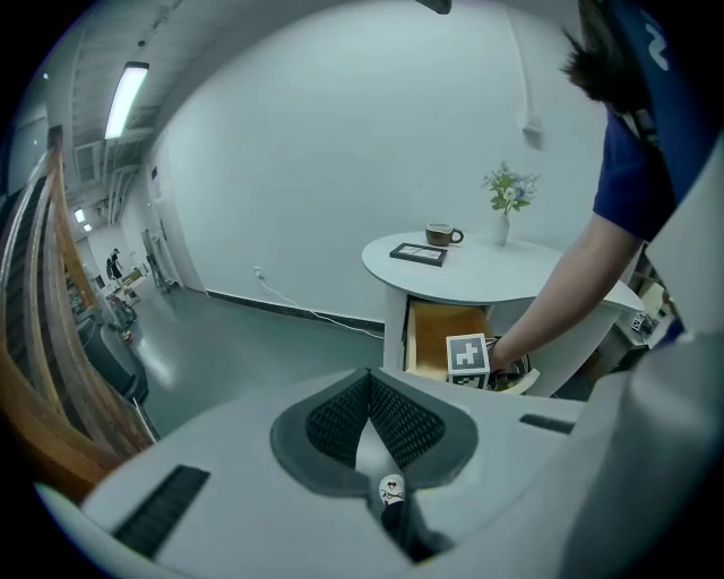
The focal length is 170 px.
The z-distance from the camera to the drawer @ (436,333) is 0.516m.
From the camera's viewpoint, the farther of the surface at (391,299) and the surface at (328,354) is the surface at (328,354).
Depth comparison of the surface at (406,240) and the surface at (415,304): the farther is the surface at (406,240).
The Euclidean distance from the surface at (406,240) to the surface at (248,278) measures 1.401m.
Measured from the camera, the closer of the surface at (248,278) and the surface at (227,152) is the surface at (227,152).
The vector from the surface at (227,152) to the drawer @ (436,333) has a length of 1.632m.
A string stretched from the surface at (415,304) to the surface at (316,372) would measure 0.819m.
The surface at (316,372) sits 0.980m from the camera.
